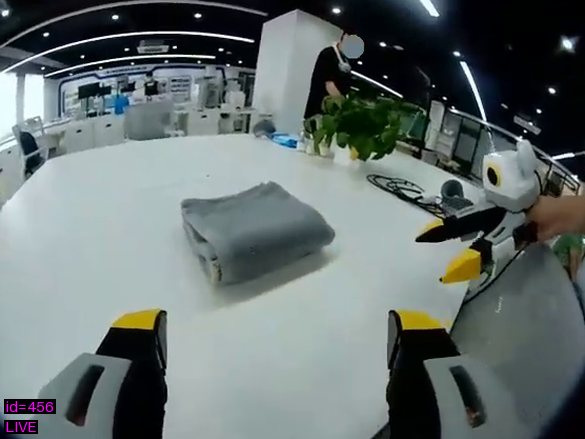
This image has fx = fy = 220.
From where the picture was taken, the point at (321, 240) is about 31.9 cm away.
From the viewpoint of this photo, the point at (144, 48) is 356.4 cm away.
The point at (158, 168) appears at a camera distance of 55.1 cm.
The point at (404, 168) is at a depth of 109.6 cm.
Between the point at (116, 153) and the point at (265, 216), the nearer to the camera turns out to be the point at (265, 216).
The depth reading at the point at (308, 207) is 33.6 cm.
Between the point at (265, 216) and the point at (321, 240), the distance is 8.7 cm.
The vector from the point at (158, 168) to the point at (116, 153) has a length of 34.7 cm.
